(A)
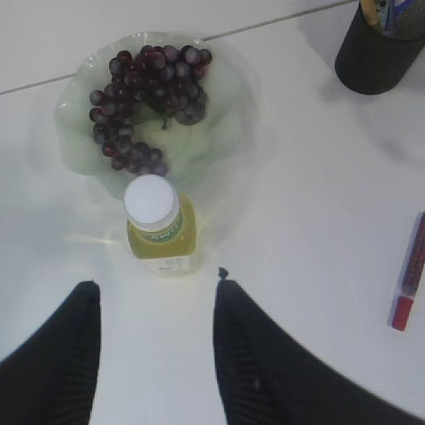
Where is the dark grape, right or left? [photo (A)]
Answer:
left
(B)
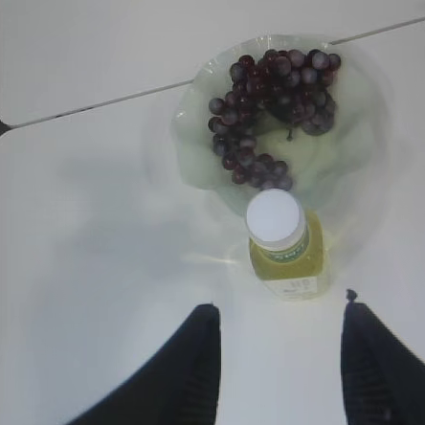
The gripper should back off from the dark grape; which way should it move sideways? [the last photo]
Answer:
left
